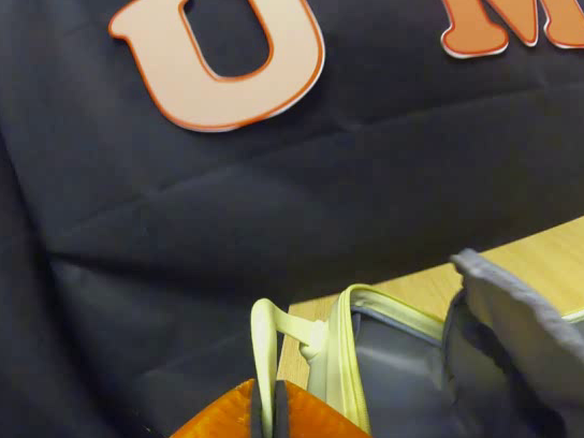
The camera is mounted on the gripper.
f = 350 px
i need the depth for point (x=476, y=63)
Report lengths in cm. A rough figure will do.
Maybe 44 cm.
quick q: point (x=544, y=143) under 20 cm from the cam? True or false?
False.
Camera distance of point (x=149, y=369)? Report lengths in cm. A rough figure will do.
Point (x=149, y=369) sits about 57 cm away.
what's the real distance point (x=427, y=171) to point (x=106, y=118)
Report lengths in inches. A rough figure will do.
Looks like 22 in.
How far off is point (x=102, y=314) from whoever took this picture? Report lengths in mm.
554 mm.
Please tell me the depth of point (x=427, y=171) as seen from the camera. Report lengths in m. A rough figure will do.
Looks like 0.53 m.
